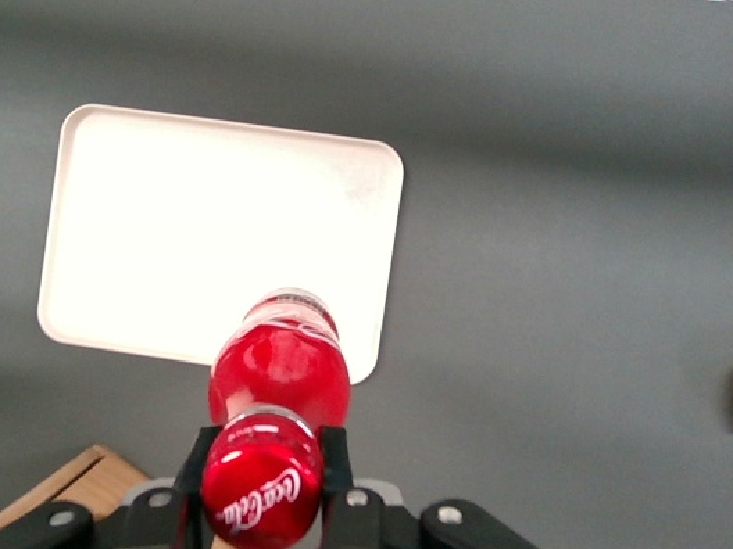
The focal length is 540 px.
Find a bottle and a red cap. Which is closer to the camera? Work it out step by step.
Bottle: at (281, 379), depth ≈ 16.3 cm
Red cap: at (261, 476), depth ≈ 11.3 cm
Depths: 11.3 < 16.3
Closer: red cap
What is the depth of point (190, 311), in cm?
59.3
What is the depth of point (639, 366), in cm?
58.2
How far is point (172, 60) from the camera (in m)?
0.59
